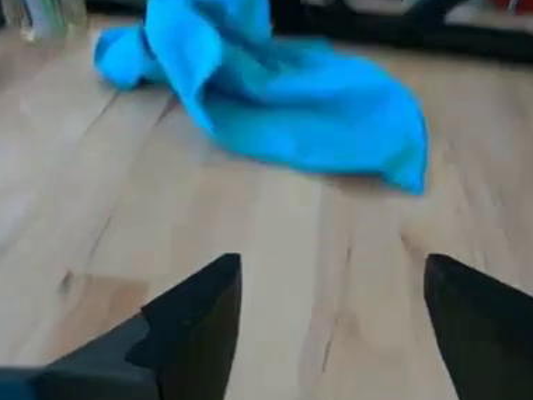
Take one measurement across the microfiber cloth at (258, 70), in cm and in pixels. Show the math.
Physical size: about 26.2 cm
Edge pixels: (147, 7), (425, 166)
Size in pixels = sqrt((425 - 147)^2 + (166 - 7)^2) = 320 px
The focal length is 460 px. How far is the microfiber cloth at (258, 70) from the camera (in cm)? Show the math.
Depth = focal length * physical size / size in pixels = 460 * 26.2 / 320 = 37.7 cm
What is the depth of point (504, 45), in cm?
50.8
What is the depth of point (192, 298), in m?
0.079
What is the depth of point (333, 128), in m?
0.363
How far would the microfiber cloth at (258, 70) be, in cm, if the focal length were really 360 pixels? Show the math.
Depth = focal length * physical size / size in pixels = 360 * 26.2 / 320 = 29.5 cm
